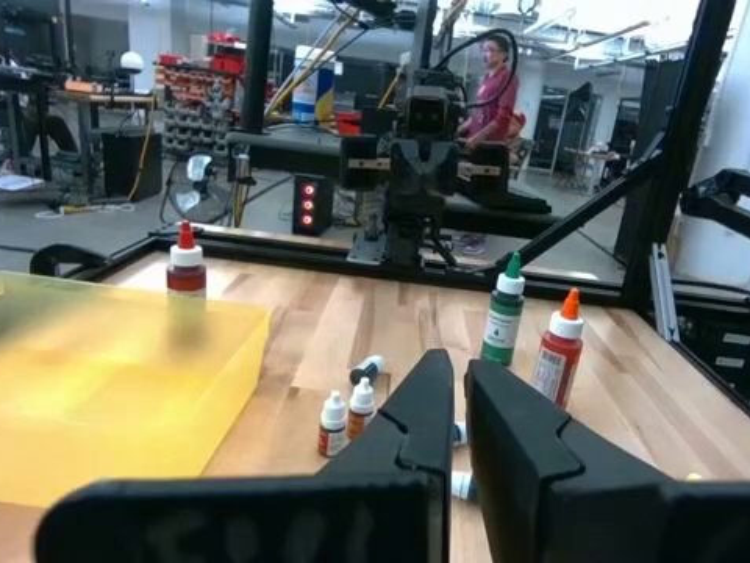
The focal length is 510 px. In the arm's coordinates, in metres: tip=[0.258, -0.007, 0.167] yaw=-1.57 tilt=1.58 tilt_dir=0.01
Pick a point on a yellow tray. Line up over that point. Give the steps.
Yellow tray: at (86, 380)
Where the gripper would land: below the picture
Gap right in the picture ≈ -0.220 m
Gap up in the picture ≈ 0.202 m
Picture right, in the arm's axes = (cos(yaw), sin(yaw)) = (cos(-1.57), sin(-1.57)) = (0.001, -1.000)
Picture up, in the arm's axes = (-sin(yaw), cos(yaw)) = (1.000, 0.001)
Move = gap right × picture right + gap up × picture up = -0.220 × (0.001, -1.000) + 0.202 × (1.000, 0.001) = (0.202, 0.220) m
New position = tip + move = (0.258, -0.007) + (0.202, 0.220) = (0.460, 0.213) m
Distance to move = √(0.202² + 0.220²) = 0.299 m
Lined up already (within 0.02 m)? 0.299 ≥ 0.02, so no
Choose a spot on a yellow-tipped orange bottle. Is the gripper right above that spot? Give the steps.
Yellow-tipped orange bottle: at (561, 344)
Where the gripper would land: below the picture
Gap right in the picture ≈ 0.104 m
Gap up in the picture ≈ 0.232 m
Picture right, in the arm's axes = (cos(yaw), sin(yaw)) = (cos(-1.57), sin(-1.57)) = (0.001, -1.000)
Picture up, in the arm's axes = (-sin(yaw), cos(yaw)) = (1.000, 0.001)
Move = gap right × picture right + gap up × picture up = 0.104 × (0.001, -1.000) + 0.232 × (1.000, 0.001) = (0.232, -0.104) m
New position = tip + move = (0.258, -0.007) + (0.232, -0.104) = (0.490, -0.111) m
Distance to move = √(0.232² + (-0.104)²) = 0.254 m
Lined up (within 0.02 m)? 0.254 ≥ 0.02, so no
